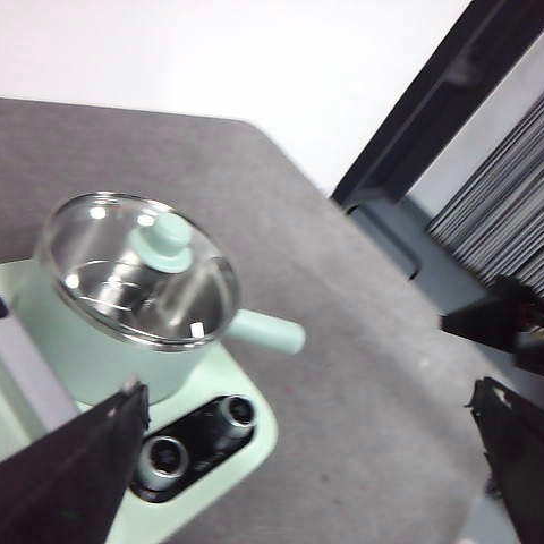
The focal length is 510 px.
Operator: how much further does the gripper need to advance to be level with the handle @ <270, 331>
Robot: Something like 32.9 centimetres.
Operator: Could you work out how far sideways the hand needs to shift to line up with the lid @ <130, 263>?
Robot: It comes to 13.7 centimetres left.
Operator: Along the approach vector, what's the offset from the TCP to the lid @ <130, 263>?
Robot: I'd say 26.0 centimetres.
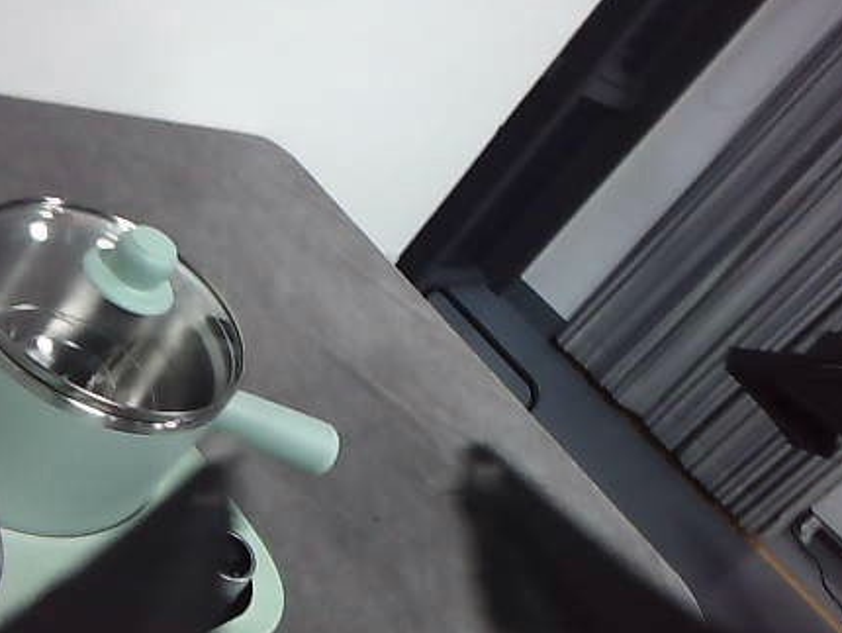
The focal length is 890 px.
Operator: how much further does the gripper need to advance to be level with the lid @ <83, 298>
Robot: Something like 29.8 centimetres.
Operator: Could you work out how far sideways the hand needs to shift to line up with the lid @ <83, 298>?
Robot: It comes to 13.3 centimetres left.
